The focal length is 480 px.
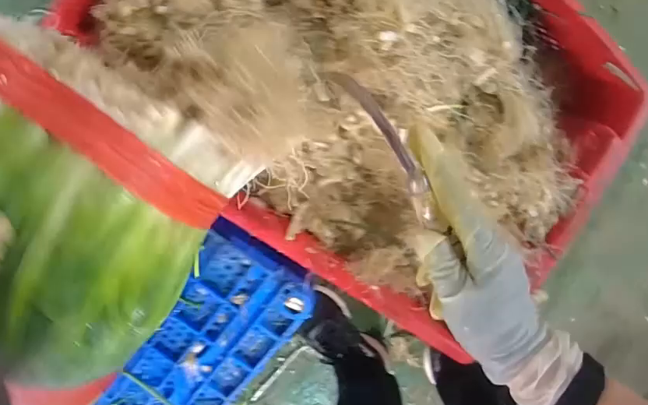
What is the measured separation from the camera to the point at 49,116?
24.4 cm

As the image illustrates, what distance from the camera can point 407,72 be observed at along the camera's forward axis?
43.0 cm

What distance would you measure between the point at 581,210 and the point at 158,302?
1.535ft

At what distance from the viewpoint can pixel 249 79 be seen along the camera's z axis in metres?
0.282

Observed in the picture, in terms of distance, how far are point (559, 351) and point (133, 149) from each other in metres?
0.298

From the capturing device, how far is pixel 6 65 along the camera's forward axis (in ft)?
0.798

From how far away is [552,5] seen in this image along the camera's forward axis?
48.0 cm

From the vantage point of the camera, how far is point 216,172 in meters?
0.329

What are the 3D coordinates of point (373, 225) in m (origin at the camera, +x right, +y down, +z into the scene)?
(0.057, 0.025, 0.549)

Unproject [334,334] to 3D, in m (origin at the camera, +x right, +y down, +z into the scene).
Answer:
(0.021, 0.223, 0.794)

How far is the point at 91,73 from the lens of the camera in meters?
0.282

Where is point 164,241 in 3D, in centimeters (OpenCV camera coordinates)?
(-10.4, 2.4, 30.1)

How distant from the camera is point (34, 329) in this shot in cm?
24.3

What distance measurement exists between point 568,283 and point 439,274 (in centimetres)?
70.7

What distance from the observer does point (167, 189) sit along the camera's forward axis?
0.287 m
